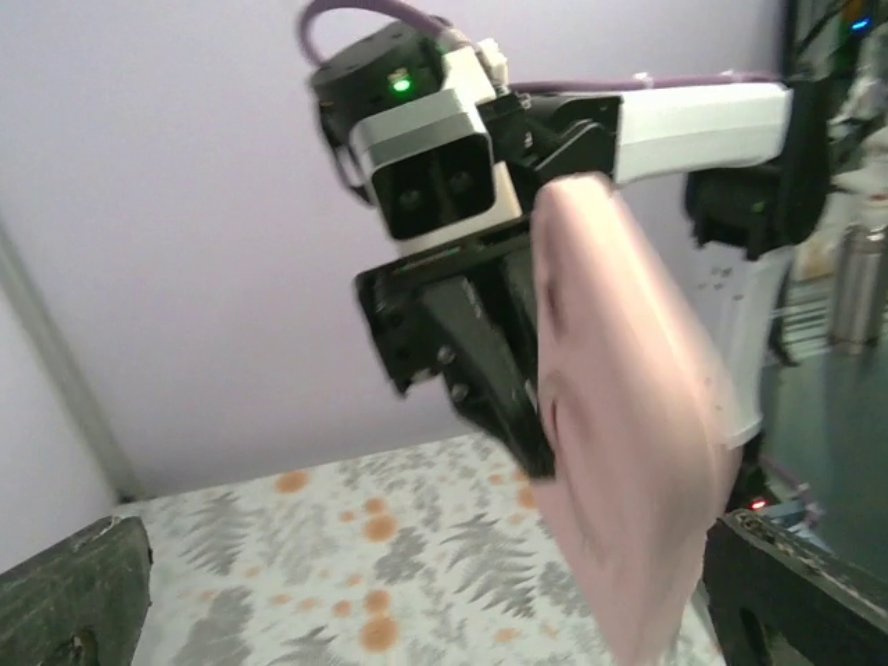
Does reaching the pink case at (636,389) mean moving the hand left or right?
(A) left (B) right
B
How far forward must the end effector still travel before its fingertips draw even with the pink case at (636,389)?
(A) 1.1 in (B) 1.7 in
A
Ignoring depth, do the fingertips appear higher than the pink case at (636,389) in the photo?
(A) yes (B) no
B
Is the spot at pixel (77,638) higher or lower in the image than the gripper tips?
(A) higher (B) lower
B
